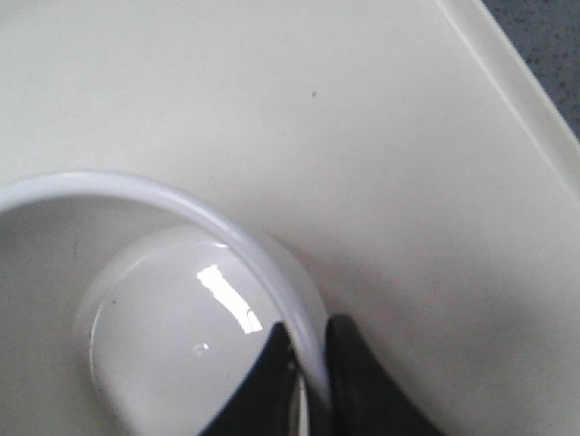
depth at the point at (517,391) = 217 mm.
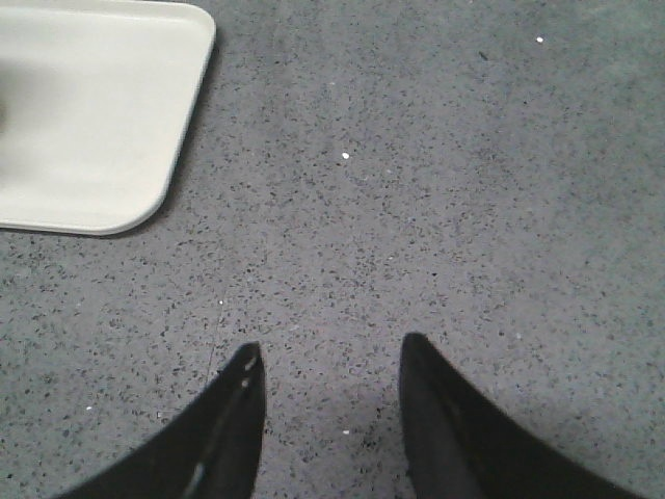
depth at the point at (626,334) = 278 mm.
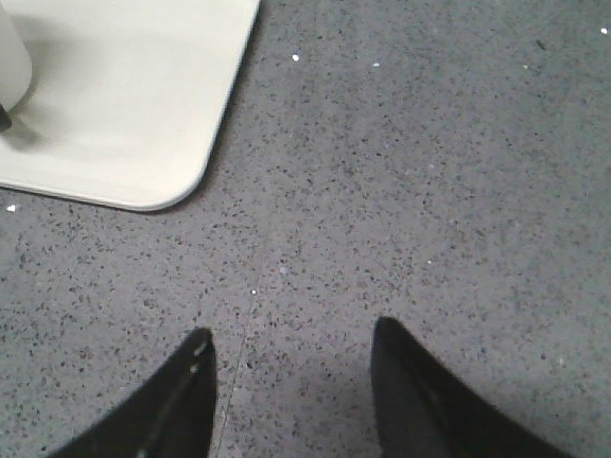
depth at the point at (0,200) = 312 mm.
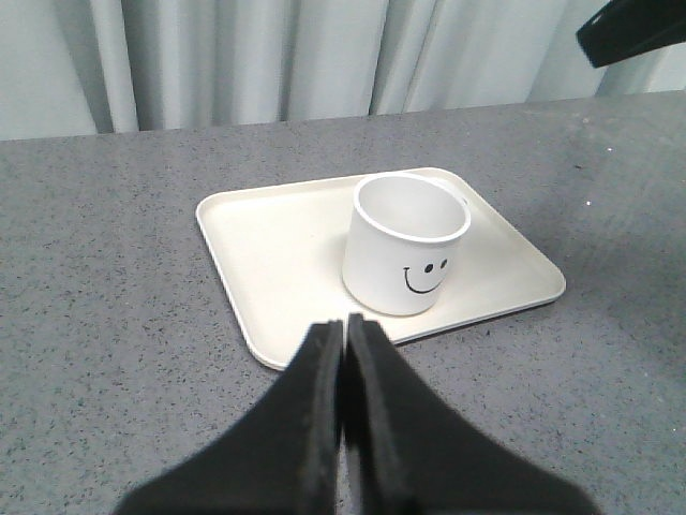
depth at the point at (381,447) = 71 mm.
